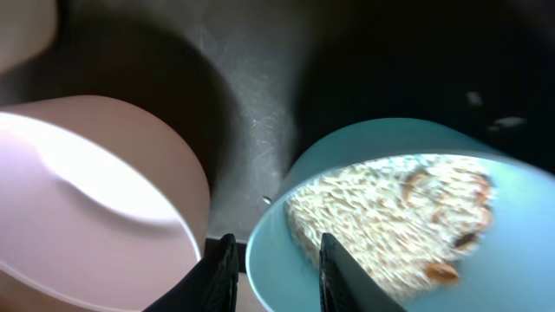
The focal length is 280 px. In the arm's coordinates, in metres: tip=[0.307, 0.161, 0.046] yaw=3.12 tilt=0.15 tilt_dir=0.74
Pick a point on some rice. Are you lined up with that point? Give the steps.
Rice: pixel (400, 204)
Going straight down, the gripper lands at: (286, 167)
Error right in the picture ~ 0.058 m
Error up in the picture ~ -0.016 m
Picture right, in the arm's axes = (cos(yaw), sin(yaw)) = (cos(3.12), sin(3.12)) = (-1.000, 0.022)
Picture up, in the arm's axes = (-sin(yaw), cos(yaw)) = (-0.022, -1.000)
Move = error right * picture right + error up * picture up = 0.058 * (-1.000, 0.022) + (-0.016) * (-0.022, -1.000) = (-0.058, 0.017) m
New position = tip + move = (0.307, 0.161) + (-0.058, 0.017) = (0.249, 0.178) m
Distance to move = sqrt((-0.058)**2 + 0.017**2) = 0.060 m
Lined up (within 0.02 m)? 0.060 >= 0.02, so no
